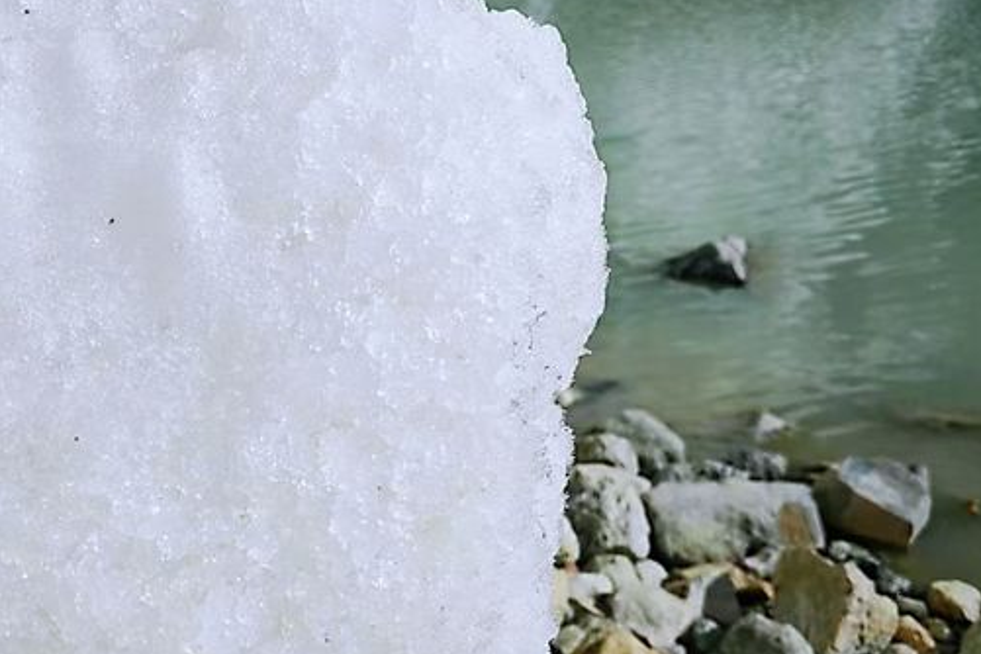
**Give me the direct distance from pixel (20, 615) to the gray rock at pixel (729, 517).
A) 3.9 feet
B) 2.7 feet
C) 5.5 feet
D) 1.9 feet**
C

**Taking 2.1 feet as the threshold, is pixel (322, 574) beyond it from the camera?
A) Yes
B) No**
A

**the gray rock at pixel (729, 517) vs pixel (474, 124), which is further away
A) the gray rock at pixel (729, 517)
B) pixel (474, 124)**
A

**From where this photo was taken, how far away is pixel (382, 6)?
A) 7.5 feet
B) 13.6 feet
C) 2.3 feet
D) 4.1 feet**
D

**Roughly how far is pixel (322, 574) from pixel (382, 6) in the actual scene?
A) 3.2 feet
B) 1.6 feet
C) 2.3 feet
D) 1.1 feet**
B

